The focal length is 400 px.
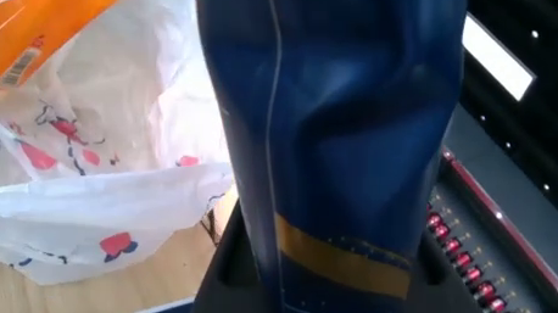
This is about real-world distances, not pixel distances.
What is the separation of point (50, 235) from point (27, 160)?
0.381ft

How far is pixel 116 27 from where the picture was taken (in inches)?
13.87

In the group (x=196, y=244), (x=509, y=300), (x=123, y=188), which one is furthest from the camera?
(x=509, y=300)

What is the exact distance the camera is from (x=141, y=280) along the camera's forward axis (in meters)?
0.32

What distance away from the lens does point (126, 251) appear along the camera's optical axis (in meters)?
0.26

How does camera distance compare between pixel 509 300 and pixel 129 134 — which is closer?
pixel 129 134

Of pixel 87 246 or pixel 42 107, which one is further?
pixel 42 107

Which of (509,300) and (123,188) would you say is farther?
(509,300)

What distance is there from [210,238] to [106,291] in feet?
0.83

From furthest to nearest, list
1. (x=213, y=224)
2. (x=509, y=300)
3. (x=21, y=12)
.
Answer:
1. (x=509, y=300)
2. (x=213, y=224)
3. (x=21, y=12)

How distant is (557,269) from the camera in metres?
1.96

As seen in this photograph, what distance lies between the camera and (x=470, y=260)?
1973 mm

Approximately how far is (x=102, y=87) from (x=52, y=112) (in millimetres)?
55

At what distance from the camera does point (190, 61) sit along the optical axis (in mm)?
372

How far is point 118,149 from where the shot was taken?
38.1 centimetres

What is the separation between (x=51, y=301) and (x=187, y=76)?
0.22 m

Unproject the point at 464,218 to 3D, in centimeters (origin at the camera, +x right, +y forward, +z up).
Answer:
(100.4, 209.4, -33.7)

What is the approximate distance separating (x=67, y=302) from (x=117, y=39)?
228 mm

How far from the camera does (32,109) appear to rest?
32.5 centimetres

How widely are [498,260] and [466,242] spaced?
0.574ft

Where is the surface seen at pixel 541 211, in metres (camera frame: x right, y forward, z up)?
(1.455, 2.131, -0.304)

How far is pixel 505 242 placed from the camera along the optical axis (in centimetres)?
198.2

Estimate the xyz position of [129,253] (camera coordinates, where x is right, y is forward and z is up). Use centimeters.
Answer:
(-10.0, 26.5, -6.6)
